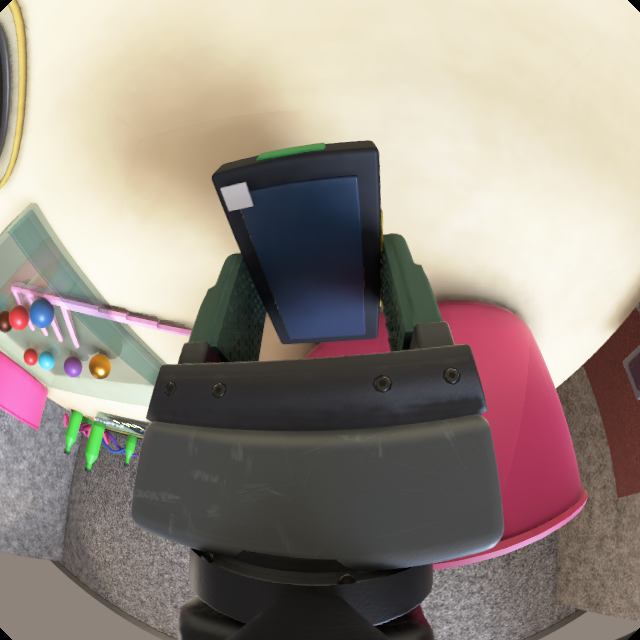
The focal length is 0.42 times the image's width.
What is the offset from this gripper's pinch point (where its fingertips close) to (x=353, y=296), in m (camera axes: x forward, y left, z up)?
(-0.003, -0.017, -0.012)

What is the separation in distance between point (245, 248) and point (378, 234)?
5.5 centimetres

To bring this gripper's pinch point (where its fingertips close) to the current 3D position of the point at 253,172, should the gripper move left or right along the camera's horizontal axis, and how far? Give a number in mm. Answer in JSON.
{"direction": "left", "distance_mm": 22}

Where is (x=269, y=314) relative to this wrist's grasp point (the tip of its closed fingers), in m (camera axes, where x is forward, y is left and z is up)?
(0.013, 0.026, -0.020)

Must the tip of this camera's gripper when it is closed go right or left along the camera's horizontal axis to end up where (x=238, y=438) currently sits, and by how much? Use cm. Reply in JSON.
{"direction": "left", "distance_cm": 1.8}

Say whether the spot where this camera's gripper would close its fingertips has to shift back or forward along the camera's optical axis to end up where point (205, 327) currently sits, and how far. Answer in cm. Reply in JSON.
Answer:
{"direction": "back", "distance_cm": 3.8}

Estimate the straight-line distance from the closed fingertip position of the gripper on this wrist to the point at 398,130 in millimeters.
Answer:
104

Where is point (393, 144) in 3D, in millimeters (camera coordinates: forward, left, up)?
(137, -46, 109)

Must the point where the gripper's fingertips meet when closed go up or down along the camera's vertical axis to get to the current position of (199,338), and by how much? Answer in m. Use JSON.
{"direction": "down", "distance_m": 0.030}

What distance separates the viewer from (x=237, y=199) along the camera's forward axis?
3.38 inches

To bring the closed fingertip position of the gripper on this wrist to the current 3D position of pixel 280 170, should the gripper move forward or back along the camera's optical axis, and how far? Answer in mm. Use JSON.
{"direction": "back", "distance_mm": 49}

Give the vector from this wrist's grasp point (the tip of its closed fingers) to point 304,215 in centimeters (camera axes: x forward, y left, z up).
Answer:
(-3.6, 0.4, 1.5)

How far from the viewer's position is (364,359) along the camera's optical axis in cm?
6.7

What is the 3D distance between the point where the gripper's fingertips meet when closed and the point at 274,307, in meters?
0.029

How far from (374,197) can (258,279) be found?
0.210ft

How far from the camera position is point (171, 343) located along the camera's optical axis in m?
0.325

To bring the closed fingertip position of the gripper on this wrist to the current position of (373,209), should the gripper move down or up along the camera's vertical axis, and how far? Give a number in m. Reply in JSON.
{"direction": "up", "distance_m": 0.017}

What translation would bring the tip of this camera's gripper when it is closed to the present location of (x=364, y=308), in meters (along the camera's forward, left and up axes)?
(0.004, -0.024, -0.018)

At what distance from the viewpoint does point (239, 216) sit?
9.5cm

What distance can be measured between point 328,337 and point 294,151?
105mm
